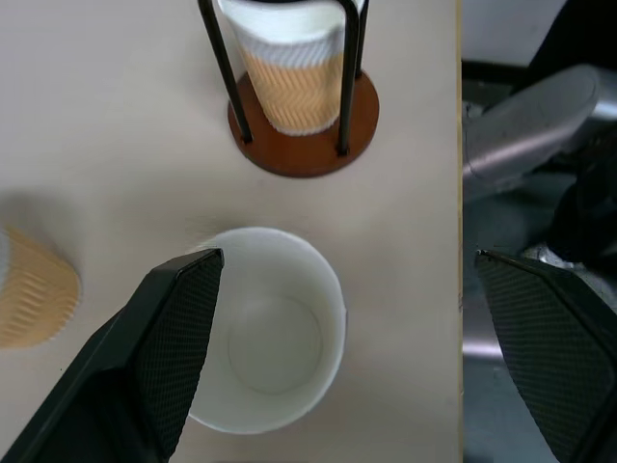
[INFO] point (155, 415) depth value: 65 millimetres
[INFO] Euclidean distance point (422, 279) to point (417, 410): 74 millimetres
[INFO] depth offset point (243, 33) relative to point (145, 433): 113 millimetres
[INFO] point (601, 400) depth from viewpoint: 61 millimetres
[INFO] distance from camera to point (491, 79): 925 millimetres
